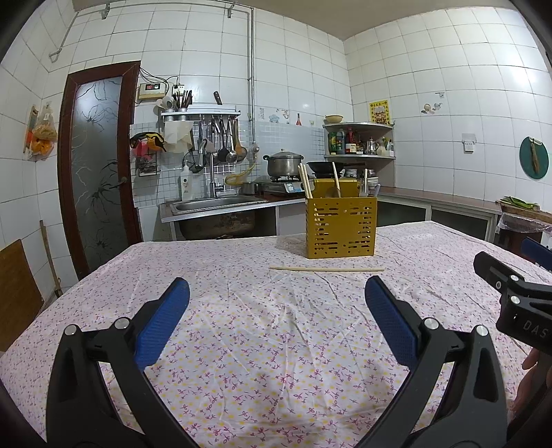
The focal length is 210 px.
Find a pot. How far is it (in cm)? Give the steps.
Pixel: (283, 165)
Endpoints: (267, 166), (301, 162)
Size in pixels = sqrt((301 - 267)^2 + (166 - 162)^2) = 34 px
Real size: about 24.0 cm
Distance = focal length * real size / size in pixels = 210 * 24.0 / 34 = 148.2 cm
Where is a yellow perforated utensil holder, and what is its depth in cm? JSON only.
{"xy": [341, 227], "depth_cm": 42.8}
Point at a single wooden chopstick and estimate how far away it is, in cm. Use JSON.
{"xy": [326, 269], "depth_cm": 38.3}
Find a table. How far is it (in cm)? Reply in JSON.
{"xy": [262, 345], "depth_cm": 21.1}
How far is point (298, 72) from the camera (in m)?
1.75
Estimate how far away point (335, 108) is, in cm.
206.1
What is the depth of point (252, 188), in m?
1.57
